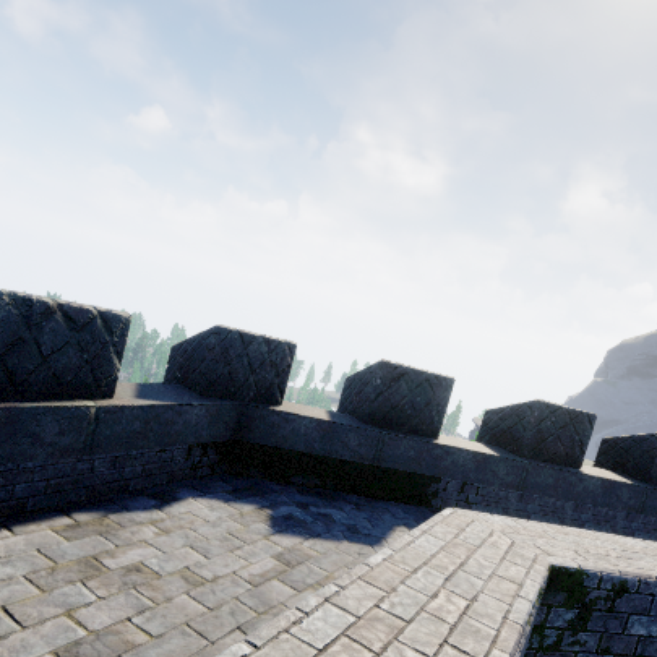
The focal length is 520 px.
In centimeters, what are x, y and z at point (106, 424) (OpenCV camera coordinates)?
(-224, 100, 520)

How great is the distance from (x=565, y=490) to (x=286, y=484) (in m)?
4.94

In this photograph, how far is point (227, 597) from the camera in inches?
161

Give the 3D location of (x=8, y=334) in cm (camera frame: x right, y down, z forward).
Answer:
(-268, 8, 440)

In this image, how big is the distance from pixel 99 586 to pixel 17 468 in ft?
4.56

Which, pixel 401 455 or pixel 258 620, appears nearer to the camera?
pixel 258 620

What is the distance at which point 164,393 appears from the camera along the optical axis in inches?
253

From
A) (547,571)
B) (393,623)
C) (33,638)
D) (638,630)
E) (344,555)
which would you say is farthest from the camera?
(344,555)

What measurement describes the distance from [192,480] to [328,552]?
6.95 feet

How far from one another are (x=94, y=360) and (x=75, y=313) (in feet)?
1.75

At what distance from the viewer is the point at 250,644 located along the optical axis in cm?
200

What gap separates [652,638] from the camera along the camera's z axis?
4.22 meters

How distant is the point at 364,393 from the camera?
829cm

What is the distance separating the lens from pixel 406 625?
2.44m

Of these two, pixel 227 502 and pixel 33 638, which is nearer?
pixel 33 638

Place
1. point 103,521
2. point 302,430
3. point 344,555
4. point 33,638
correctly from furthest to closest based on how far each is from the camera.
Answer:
1. point 302,430
2. point 344,555
3. point 103,521
4. point 33,638

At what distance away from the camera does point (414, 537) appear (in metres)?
3.67

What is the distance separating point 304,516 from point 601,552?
3319 mm

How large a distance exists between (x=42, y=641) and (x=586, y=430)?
881cm

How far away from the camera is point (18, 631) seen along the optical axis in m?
3.14

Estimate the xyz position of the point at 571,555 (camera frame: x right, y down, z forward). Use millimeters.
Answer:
(2052, 1930, 4178)

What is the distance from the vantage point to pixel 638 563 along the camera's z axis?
4429mm

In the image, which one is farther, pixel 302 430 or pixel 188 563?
pixel 302 430
